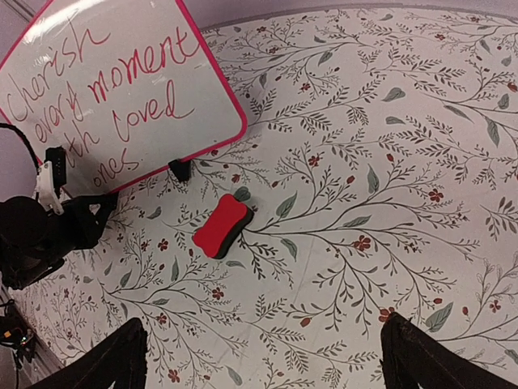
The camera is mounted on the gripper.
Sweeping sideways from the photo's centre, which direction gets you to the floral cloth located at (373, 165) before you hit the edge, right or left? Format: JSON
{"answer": "right"}

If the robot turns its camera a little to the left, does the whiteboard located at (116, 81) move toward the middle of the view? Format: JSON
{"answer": "yes"}

